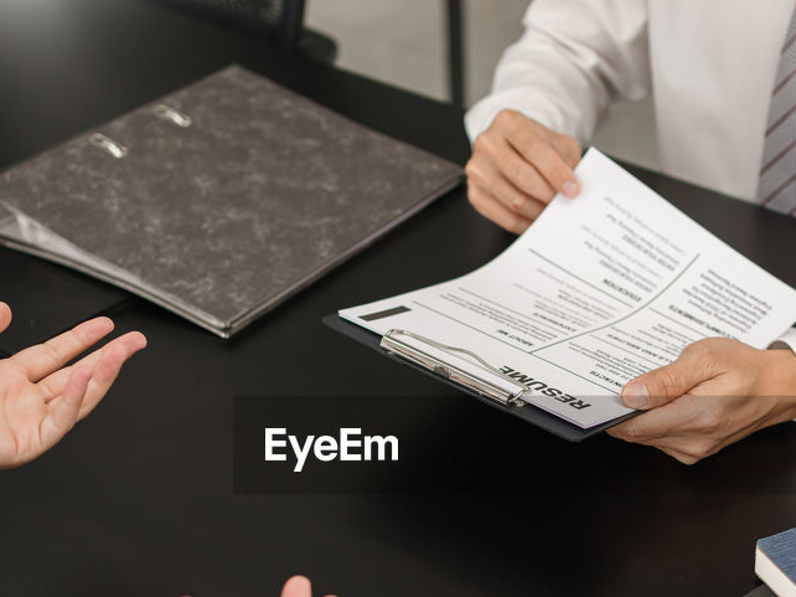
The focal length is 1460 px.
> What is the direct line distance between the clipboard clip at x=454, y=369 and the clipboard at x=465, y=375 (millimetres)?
10
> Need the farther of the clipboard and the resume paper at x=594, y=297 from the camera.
resume paper
